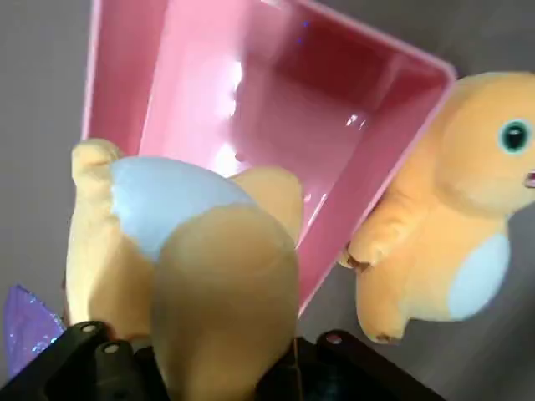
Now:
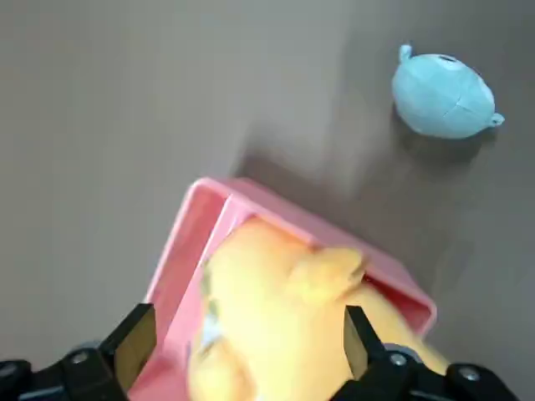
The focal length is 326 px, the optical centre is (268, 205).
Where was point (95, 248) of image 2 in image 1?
[30, 103]
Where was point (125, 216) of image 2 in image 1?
[61, 58]
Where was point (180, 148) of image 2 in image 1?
out of view
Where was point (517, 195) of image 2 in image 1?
[522, 18]
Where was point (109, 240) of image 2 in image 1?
[46, 91]
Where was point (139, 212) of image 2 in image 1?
[78, 52]
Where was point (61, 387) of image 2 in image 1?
on the gripper
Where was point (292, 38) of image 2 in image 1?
out of view
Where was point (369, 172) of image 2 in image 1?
out of view
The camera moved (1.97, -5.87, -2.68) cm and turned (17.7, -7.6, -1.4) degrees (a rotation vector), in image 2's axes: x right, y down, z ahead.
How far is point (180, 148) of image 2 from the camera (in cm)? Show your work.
Match in image 1: out of view, so can't triangulate
Depth by eye: about 37.7 cm
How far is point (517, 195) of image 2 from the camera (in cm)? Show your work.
Match in image 1: (522, 18)
Lens distortion: small
Without the rotation = (522, 18) rotated by (-17.7, 7.6, 1.4) degrees = (565, 128)
Disparity in y = 128 - 195 = -67 px
Pixels from centre = 128 - 205 = -77 px
Depth = (focal length * move down - pixels from centre * move ahead) / disparity = (326 * (-5.87) - (-77) * (-2.68)) / (-67) = (-1913.62 - 206.36) / (-67) = -2119.98 / (-67) = 31.6 cm
